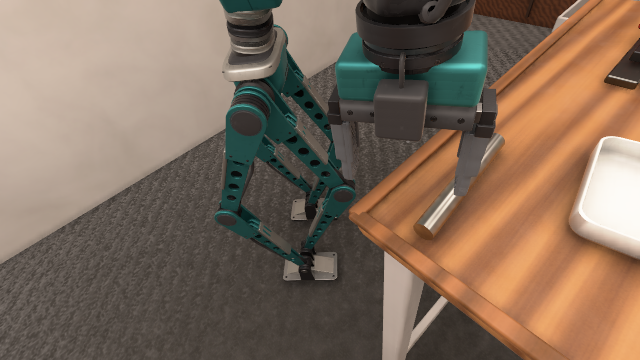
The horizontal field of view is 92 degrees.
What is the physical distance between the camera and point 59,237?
153.2 cm

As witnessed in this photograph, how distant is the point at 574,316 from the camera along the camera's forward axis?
0.246 meters

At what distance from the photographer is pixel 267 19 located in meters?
0.631

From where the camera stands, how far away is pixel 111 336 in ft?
3.812

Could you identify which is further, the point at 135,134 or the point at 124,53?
the point at 135,134

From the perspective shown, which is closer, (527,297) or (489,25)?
(527,297)

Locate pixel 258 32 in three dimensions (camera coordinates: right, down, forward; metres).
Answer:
(-0.125, -0.299, 0.630)

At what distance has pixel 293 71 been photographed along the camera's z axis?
0.834 m

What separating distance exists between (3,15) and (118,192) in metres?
0.875

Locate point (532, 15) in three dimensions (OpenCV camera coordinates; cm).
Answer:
(151.7, -117.5, 222.0)

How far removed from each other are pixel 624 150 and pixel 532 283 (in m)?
0.195

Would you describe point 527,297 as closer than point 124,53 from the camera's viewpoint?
Yes

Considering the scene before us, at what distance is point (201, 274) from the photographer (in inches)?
50.46

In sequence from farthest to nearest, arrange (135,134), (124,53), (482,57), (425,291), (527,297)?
(135,134) → (124,53) → (425,291) → (527,297) → (482,57)

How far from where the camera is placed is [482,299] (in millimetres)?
256

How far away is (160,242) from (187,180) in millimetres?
380

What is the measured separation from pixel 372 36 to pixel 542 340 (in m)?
0.250

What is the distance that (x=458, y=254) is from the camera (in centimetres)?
29.3

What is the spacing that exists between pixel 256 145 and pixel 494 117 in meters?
0.529

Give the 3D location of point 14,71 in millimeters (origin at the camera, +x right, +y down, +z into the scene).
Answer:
(-1166, -414, 1186)

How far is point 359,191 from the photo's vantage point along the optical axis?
1454mm

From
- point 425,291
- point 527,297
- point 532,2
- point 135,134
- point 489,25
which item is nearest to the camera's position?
point 527,297

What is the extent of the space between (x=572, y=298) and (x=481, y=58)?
0.213m
